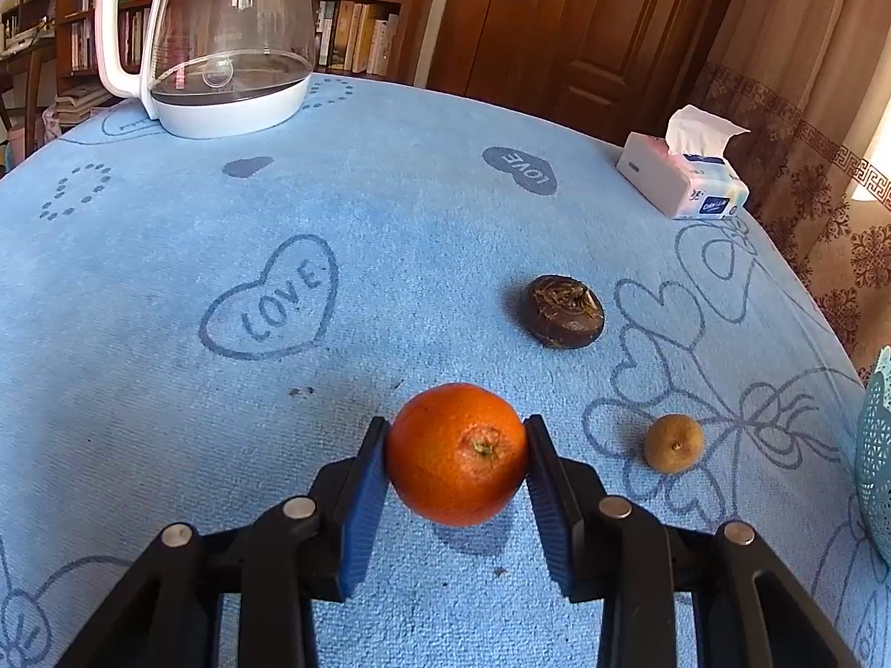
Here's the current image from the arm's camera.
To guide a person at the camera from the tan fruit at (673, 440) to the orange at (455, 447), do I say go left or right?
Left.

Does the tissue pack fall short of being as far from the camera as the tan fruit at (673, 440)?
No.

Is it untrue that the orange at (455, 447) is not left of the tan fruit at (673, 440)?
Yes.

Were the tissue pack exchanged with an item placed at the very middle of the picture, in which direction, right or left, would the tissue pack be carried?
Left.

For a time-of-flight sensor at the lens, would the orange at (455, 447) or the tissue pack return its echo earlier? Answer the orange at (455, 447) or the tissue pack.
The orange.

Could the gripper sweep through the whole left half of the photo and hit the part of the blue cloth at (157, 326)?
Yes.

